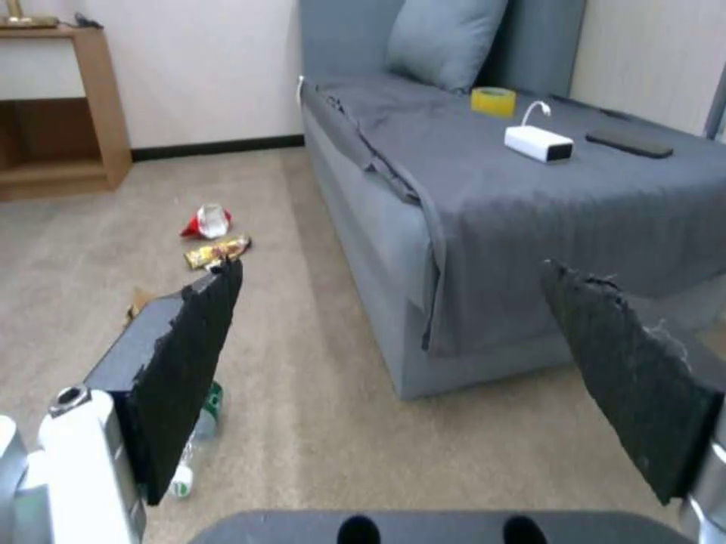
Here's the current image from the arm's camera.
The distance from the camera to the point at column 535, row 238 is 56.9 centimetres.
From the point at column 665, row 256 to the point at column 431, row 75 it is 87.8 centimetres.
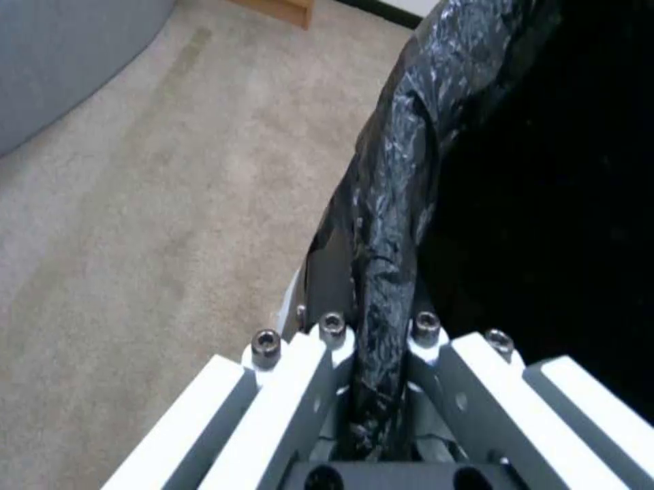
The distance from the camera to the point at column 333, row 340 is 9.2 centimetres.
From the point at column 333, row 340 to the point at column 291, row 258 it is 51.4 centimetres.
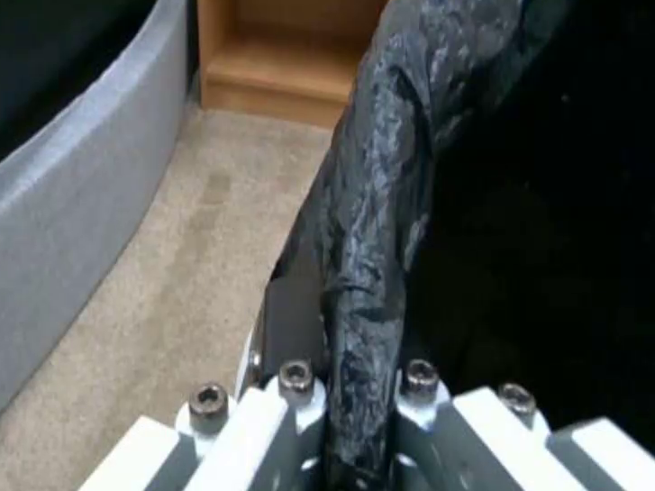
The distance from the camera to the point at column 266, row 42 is 108.5 centimetres.
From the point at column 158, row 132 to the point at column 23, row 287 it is 33.2 centimetres.
